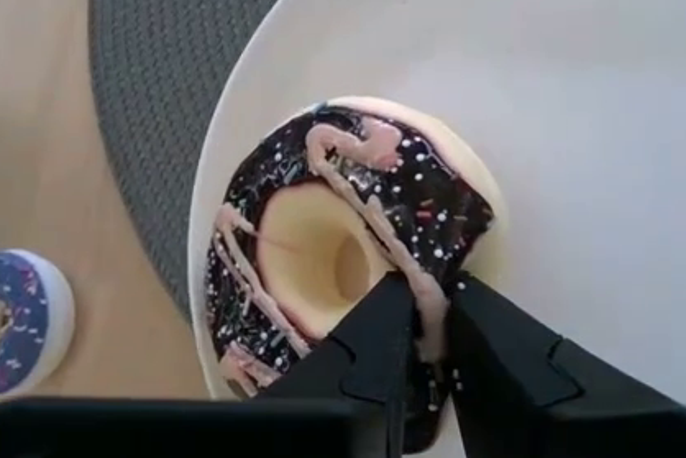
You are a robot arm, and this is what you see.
<question>How far does the white plate near column 685, row 99 sit from the gripper fingertips in metres? Number only.</question>
<answer>0.081</answer>
